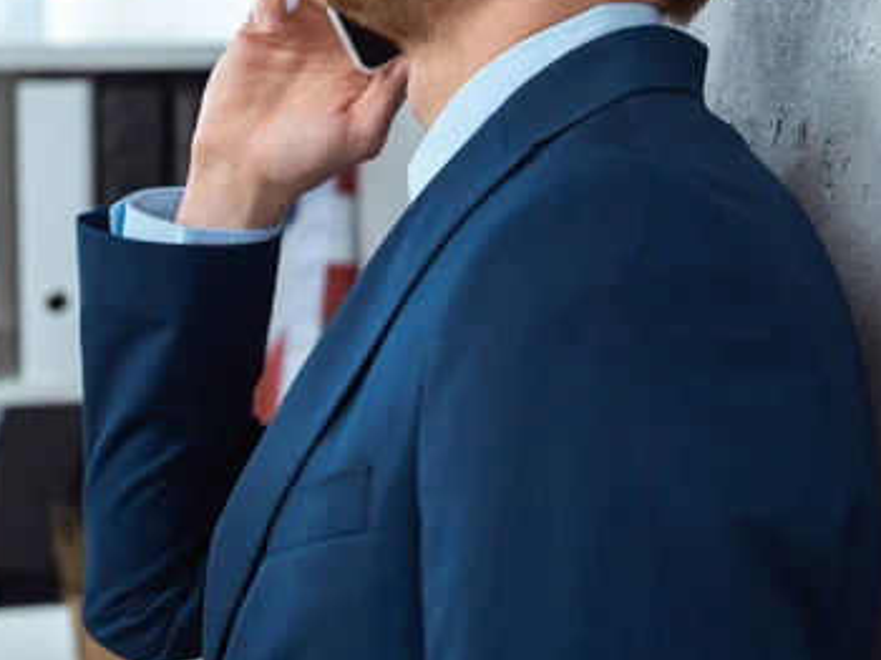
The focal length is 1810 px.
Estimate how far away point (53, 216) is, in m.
2.328
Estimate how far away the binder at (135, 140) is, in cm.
237.3
